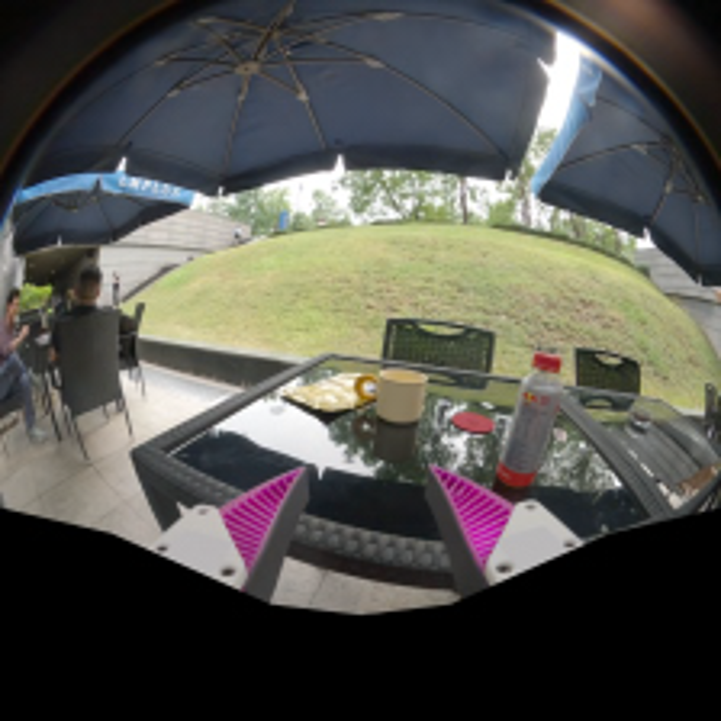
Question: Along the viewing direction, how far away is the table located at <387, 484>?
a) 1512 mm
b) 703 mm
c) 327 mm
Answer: c)

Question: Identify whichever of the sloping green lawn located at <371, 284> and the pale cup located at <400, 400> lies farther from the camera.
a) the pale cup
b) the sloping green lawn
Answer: b)

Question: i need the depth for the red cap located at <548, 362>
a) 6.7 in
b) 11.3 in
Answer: b)

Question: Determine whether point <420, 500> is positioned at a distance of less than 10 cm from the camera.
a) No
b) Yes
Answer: a)

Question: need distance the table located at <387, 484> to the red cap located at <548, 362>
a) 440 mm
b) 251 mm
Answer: b)

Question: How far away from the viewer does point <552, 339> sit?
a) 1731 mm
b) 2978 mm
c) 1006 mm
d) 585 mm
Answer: b)

